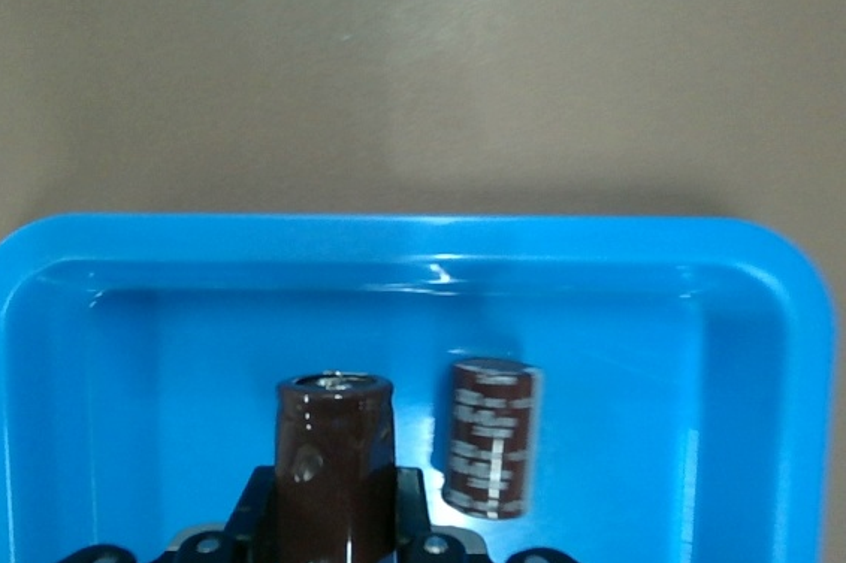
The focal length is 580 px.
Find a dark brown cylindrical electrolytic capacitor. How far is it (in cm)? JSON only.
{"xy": [495, 390], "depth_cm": 17.5}
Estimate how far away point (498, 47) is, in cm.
19.4
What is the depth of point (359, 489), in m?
0.141
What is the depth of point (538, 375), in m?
0.181
